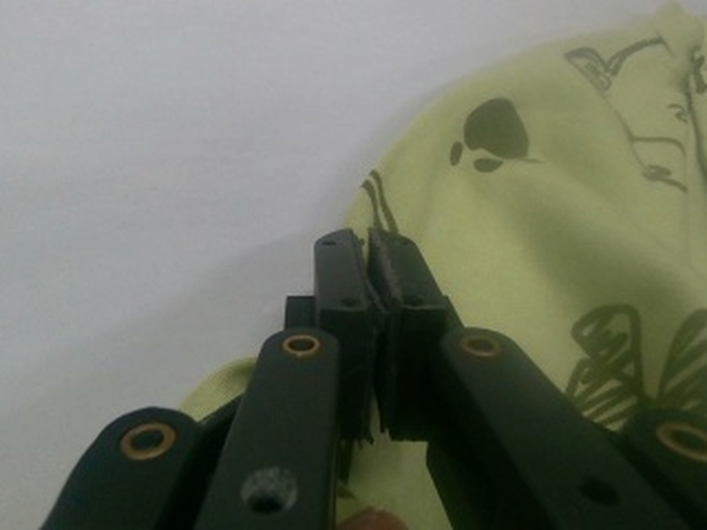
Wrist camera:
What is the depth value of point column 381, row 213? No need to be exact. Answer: 0.11 m
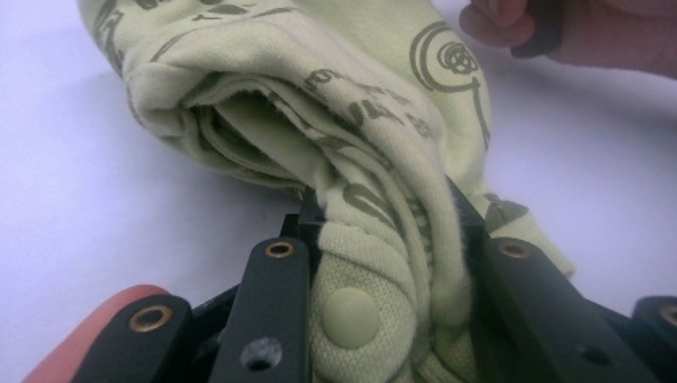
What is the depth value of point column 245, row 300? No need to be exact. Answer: 0.06 m
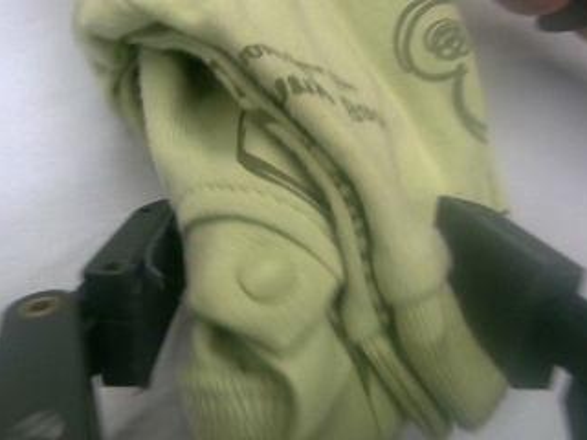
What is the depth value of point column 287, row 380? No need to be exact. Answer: 0.07 m
